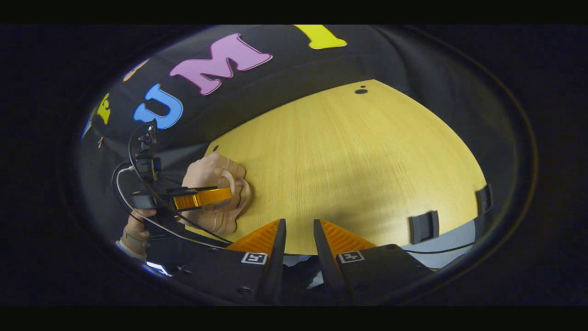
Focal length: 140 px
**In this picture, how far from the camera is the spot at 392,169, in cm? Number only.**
25.4

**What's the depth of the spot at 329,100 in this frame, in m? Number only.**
0.469

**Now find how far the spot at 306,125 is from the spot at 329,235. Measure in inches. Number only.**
17.1

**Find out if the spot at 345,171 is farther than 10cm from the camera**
Yep

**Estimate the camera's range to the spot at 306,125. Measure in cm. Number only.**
45.6

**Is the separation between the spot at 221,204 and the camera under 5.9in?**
Nope

